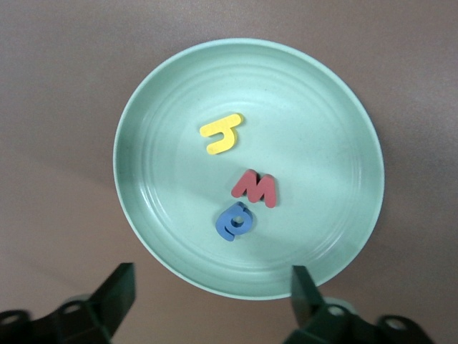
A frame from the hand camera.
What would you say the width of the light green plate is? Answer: Close to 7.7 inches.
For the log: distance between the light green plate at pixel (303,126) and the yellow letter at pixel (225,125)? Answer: They're about 2.2 inches apart.
